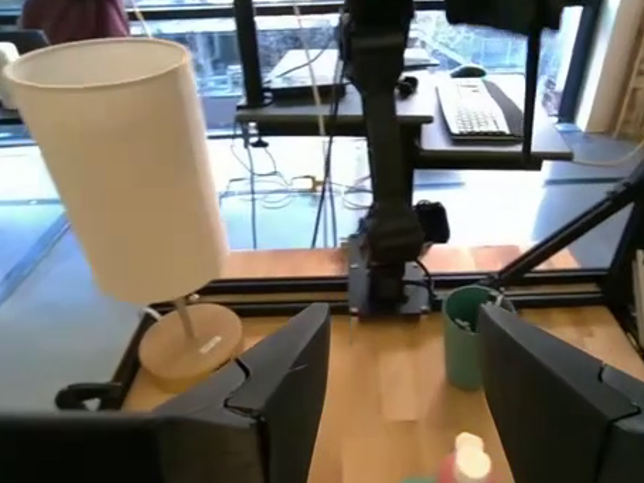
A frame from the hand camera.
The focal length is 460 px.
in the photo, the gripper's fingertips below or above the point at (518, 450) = above
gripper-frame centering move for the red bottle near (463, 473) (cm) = 6.9 right, then 22.8 down
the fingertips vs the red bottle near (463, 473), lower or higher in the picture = higher
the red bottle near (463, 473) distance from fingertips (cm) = 29.4
